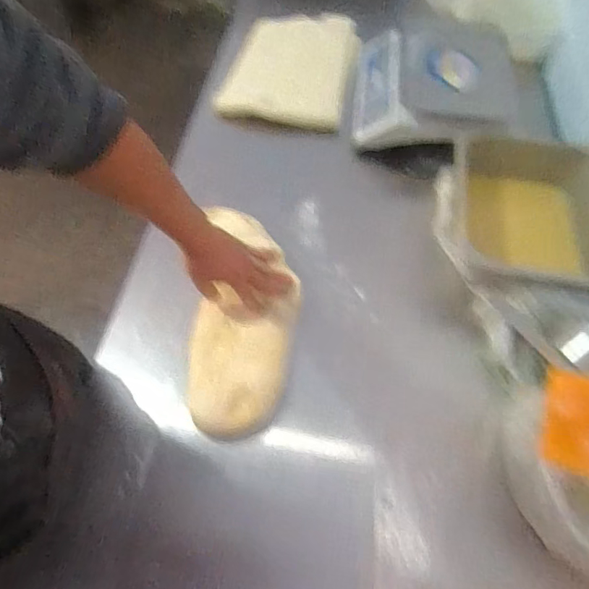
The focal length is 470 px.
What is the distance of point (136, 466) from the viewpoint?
2.194 ft

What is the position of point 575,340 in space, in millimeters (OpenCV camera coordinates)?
(399, 61, 672)

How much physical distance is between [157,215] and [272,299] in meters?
0.249

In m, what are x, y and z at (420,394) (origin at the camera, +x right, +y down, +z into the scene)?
(0.192, 0.148, 0.730)

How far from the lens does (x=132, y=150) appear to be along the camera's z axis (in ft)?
1.631

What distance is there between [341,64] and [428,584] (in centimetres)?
104.8

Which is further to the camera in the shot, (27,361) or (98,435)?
(98,435)

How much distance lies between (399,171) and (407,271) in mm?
256

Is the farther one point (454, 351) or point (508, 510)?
point (454, 351)

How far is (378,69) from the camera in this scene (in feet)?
3.441

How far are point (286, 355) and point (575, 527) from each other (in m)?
0.409

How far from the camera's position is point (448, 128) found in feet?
2.973

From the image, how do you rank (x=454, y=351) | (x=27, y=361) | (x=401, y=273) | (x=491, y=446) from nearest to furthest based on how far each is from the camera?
(x=27, y=361), (x=491, y=446), (x=454, y=351), (x=401, y=273)

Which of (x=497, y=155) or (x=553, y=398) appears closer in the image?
(x=553, y=398)

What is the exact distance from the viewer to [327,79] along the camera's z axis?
1.045 meters

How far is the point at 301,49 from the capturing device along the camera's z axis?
1.145 m

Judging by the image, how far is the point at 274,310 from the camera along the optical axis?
0.755 meters

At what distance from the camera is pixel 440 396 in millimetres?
720

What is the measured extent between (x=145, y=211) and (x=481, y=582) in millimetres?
617

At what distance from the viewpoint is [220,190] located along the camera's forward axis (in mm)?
1129

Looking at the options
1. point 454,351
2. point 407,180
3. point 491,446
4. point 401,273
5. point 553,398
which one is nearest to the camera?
point 553,398

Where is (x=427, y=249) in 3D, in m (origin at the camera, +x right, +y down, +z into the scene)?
(0.244, -0.087, 0.852)

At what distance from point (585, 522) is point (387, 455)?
0.252 meters
